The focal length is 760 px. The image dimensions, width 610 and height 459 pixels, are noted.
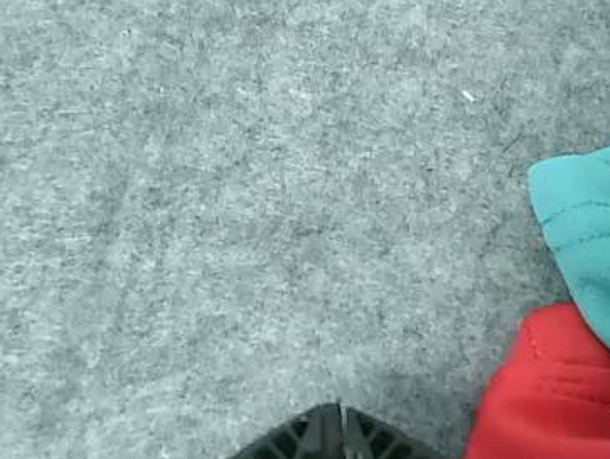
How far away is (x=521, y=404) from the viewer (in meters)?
0.14

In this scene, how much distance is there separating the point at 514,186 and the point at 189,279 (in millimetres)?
74

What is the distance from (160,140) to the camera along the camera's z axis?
0.580 feet

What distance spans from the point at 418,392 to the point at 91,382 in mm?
66

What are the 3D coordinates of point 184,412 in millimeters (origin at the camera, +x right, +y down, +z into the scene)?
(-24, 37, 154)

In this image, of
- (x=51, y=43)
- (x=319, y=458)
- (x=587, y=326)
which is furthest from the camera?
(x=51, y=43)

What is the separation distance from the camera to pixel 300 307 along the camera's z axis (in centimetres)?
16.1

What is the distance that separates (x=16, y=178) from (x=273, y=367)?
0.231 ft

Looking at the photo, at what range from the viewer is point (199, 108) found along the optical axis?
179 mm

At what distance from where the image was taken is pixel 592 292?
0.15m

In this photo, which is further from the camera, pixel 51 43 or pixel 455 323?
pixel 51 43

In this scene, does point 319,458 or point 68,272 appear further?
point 68,272

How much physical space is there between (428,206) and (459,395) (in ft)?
0.14

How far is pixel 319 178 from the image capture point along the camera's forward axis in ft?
0.56

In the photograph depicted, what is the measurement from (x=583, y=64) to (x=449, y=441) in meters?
0.10

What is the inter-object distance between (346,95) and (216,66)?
0.101 ft

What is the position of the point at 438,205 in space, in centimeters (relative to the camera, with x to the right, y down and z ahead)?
(3.0, -0.6, 16.8)

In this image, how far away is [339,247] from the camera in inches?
6.52

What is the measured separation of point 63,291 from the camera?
0.17 metres

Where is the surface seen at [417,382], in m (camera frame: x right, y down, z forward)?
(0.023, 0.031, 0.154)

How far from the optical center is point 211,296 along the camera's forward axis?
16.3 cm

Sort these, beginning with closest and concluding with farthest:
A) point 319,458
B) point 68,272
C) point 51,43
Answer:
point 319,458, point 68,272, point 51,43

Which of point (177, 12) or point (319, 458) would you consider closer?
point (319, 458)
